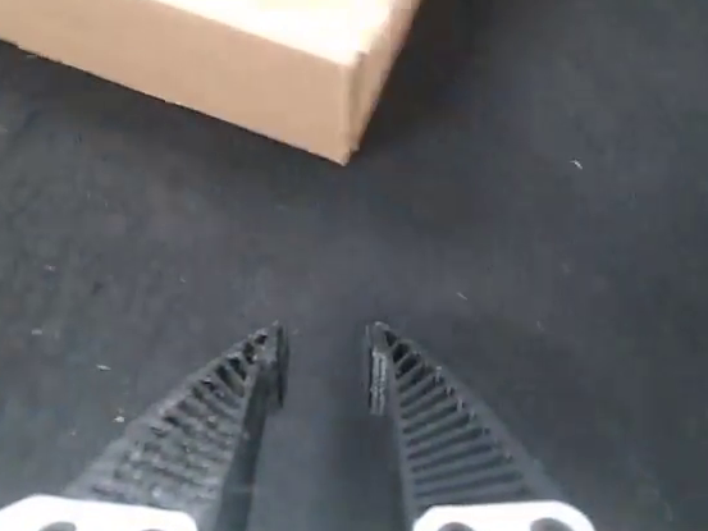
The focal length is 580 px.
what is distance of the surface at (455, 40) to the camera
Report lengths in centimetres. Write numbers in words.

sixteen centimetres

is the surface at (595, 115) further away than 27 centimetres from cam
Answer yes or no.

no

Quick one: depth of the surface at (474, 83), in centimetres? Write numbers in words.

sixteen centimetres

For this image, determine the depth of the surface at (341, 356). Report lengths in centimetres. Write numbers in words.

fourteen centimetres

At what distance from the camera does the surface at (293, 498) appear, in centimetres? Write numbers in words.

fourteen centimetres

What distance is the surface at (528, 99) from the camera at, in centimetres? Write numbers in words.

sixteen centimetres

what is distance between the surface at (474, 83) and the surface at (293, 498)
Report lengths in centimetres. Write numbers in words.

twelve centimetres

